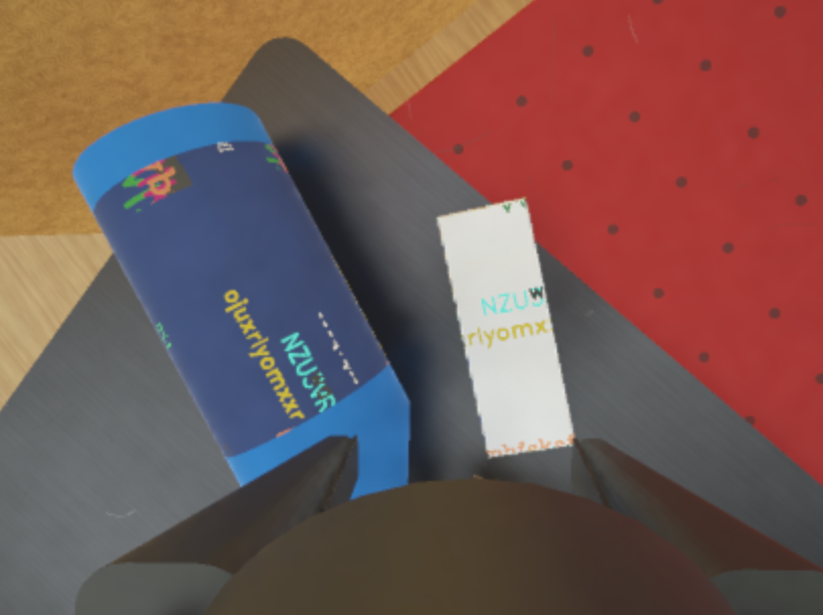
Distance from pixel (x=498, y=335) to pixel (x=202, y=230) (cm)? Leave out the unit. 11.5
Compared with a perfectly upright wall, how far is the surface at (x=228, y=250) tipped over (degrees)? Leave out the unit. 60
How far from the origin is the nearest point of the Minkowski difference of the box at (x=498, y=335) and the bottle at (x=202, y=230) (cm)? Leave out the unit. 2.7
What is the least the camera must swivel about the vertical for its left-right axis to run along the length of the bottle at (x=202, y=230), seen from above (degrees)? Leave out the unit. 61
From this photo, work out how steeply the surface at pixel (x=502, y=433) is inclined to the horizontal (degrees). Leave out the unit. 0
